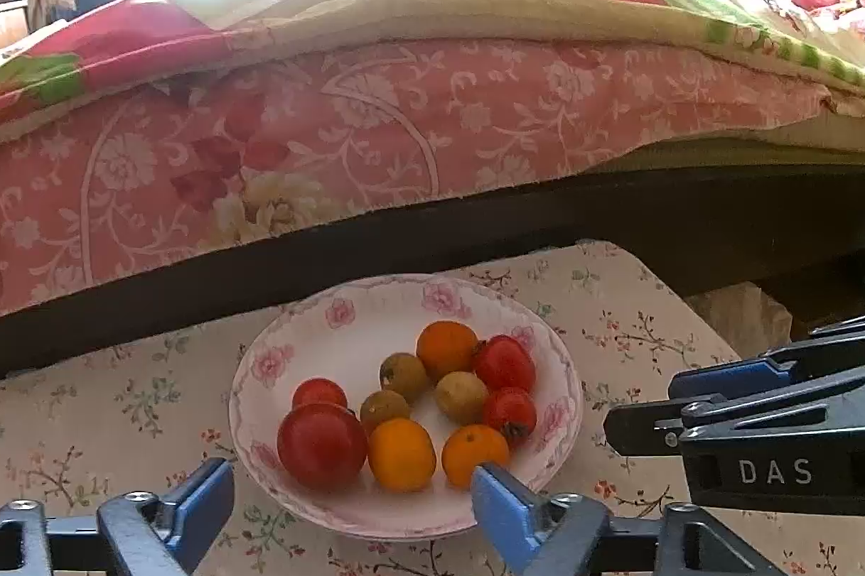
- distant one of the large red tomato at column 323, row 447, the white pink-flowered ceramic bowl at column 340, row 334: white pink-flowered ceramic bowl
- direct distance the large red tomato at column 323, row 447–the small tan fruit at column 462, row 395 (mm): 79
- the large red tomato at column 323, row 447 span across (mm): 41
- width of the small tan fruit at column 462, row 395 in scene (mm): 26
- depth of the small tan fruit at column 462, row 395 (mm): 268
